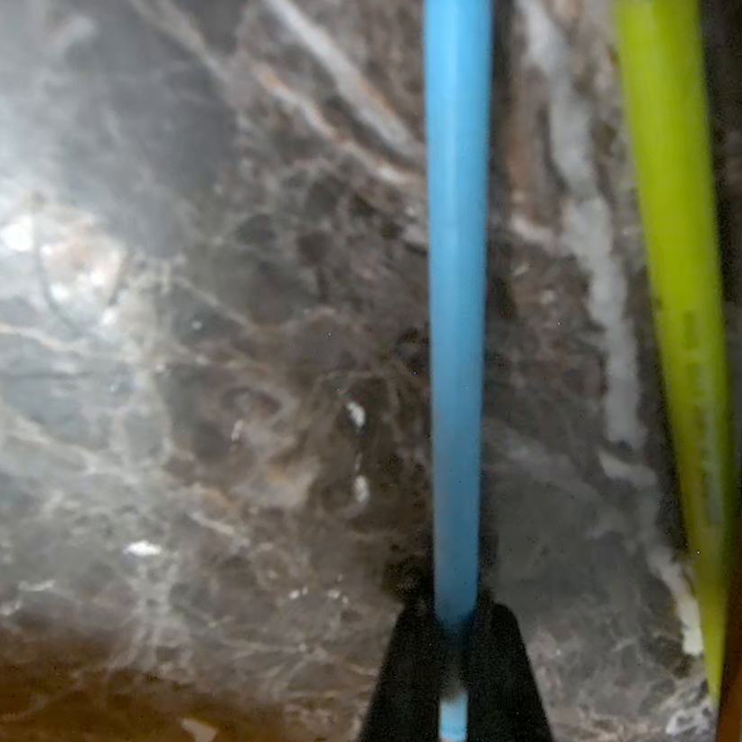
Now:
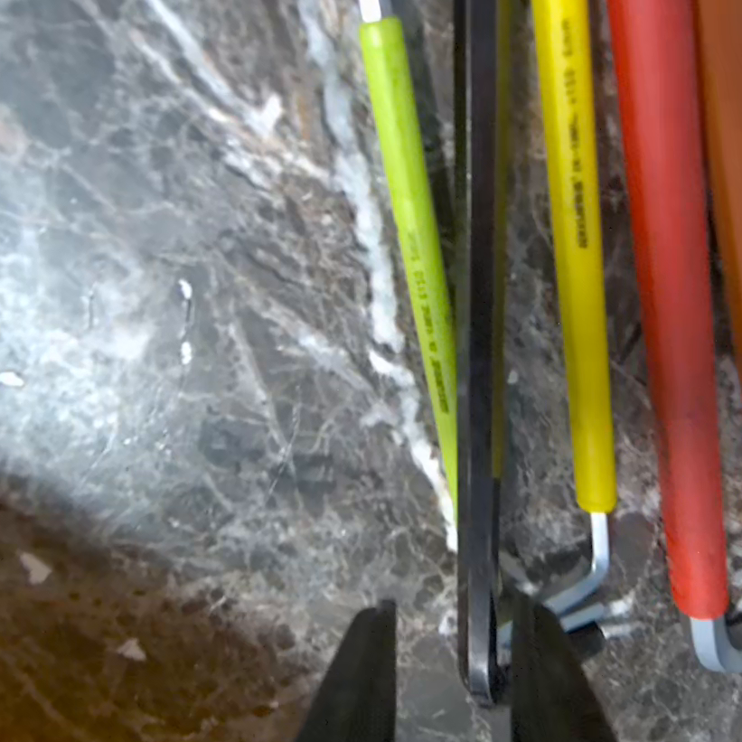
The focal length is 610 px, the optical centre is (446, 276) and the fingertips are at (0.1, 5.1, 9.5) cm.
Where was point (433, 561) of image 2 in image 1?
[665, 666]
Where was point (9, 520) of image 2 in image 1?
[164, 690]
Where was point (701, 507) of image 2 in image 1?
out of view
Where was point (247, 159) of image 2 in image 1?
[435, 231]
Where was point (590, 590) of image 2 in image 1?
out of view
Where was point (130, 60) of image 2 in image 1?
[258, 112]
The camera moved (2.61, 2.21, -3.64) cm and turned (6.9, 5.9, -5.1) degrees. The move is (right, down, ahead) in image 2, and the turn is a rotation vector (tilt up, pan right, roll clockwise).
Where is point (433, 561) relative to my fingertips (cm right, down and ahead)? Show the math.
In image 1: (665, 666)
Lens distortion: small
Without the rotation = (665, 666) rotated by (-6.9, -5.9, 5.1) degrees = (572, 782)
Parallax in y = 782 − 561 = 221 px
Pixels from centre = 782 − 276 = 506 px
Depth = (focal length × move down − pixels from centre × move ahead) / parallax = (610 × 2.21 − 506 × (-3.64)) / 221 = (1348.1 − (-1841.84)) / 221 = 3189.94 / 221 = 14.4 cm
Right of the camera ≈ -0.3 cm
Down from the camera ≈ 6.3 cm
From the fingertips = (right, down, depth) − fingertips = (-0.3, 6.3, 14.4) − (0.1, 5.1, 9.5) = (-0.4, 1.2, 4.9) cm
Between the fingers? no
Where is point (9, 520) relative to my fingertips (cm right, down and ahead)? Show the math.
In image 1: (164, 690)
Lens distortion: small
Without the rotation = (164, 690) rotated by (-6.9, -5.9, 5.1) degrees = (4, 804)
Parallax in y = 804 − 520 = 284 px
Pixels from centre = 804 − 276 = 528 px
Depth = (focal length × move down − pixels from centre × move ahead) / parallax = (610 × 2.21 − 528 × (-3.64)) / 284 = (1348.1 − (-1921.92)) / 284 = 3270.02 / 284 = 11.5 cm
Right of the camera ≈ -8.3 cm
Down from the camera ≈ 4.3 cm
From the fingertips = (right, down, depth) − fingertips = (-8.3, 4.3, 11.5) − (0.1, 5.1, 9.5) = (-8.4, -0.8, 2.0) cm
Between the fingers? no
